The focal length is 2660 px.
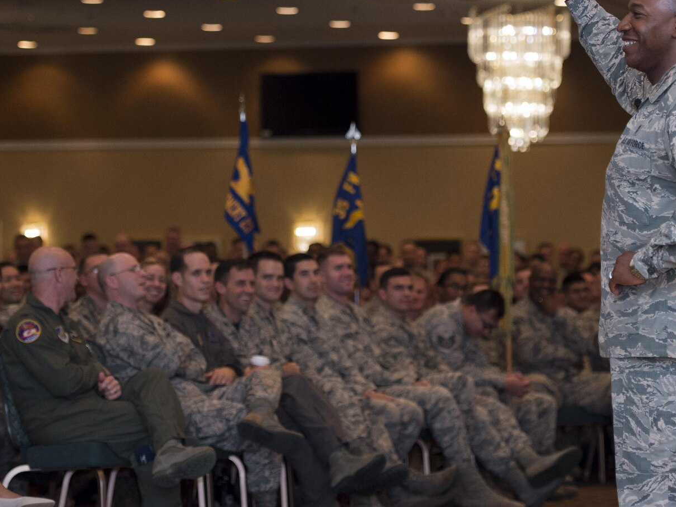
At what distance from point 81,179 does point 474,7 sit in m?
8.20

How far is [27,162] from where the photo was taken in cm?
3114

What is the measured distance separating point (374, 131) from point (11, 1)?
7591 mm

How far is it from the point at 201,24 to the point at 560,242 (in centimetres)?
482

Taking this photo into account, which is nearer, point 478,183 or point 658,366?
point 658,366

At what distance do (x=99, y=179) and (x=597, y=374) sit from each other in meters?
16.1

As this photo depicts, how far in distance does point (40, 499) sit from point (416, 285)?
16.5 ft

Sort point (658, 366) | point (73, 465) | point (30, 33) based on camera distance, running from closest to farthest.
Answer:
point (658, 366), point (73, 465), point (30, 33)

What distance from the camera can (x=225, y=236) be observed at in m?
30.0

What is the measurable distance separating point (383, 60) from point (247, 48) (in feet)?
5.23

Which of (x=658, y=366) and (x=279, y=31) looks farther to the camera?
(x=279, y=31)

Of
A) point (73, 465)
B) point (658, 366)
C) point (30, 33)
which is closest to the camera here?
point (658, 366)

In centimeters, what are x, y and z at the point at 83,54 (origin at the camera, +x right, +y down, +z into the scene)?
(-295, -231, 3079)

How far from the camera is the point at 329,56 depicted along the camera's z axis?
29861 millimetres

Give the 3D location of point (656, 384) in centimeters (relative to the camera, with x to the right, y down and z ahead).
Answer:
(70, 29, 587)

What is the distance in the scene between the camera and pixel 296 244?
29951 millimetres

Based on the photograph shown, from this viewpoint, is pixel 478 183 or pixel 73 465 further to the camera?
pixel 478 183

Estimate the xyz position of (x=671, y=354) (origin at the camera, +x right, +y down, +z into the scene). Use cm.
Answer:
(72, 22, 581)

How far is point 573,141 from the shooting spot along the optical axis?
2903 centimetres

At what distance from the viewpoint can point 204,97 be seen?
30.3 metres

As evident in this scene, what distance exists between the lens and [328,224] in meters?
30.0

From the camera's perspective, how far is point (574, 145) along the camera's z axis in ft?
95.2

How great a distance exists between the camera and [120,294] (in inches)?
426
